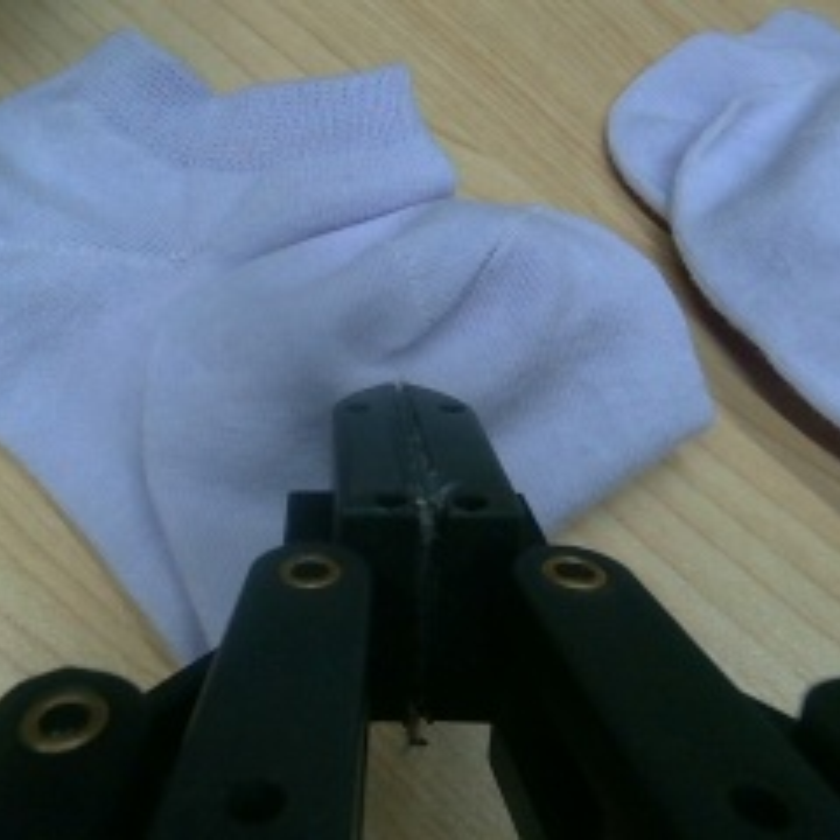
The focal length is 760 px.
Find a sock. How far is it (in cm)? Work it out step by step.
Location: (498, 306)
Edge pixels: (149, 476), (676, 308)
Apparent size = √((676 - 149)² + (476 - 308)²) = 553 px
Actual size ≈ 7.8 cm
Depth = focal length · actual size / apparent size = 760 · 7.8 / 553 = 10.7 cm
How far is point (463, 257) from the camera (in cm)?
10.4
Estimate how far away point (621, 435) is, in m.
0.103
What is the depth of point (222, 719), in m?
0.053
